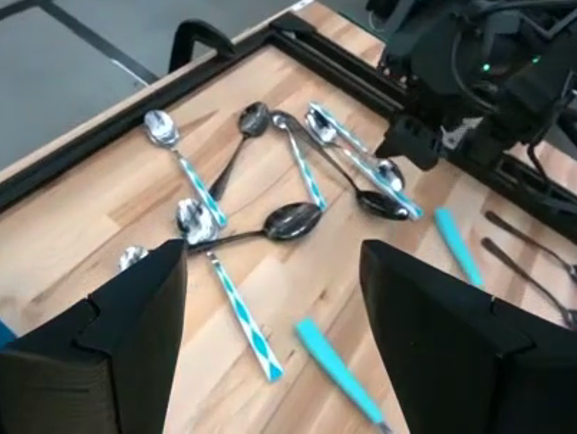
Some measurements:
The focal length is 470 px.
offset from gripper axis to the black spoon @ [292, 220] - right 57 mm and down 168 mm
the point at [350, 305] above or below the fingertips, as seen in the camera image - below
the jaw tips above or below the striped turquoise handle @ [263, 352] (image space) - above
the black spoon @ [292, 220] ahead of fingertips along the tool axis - 383 mm
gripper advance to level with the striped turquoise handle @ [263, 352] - 258 mm
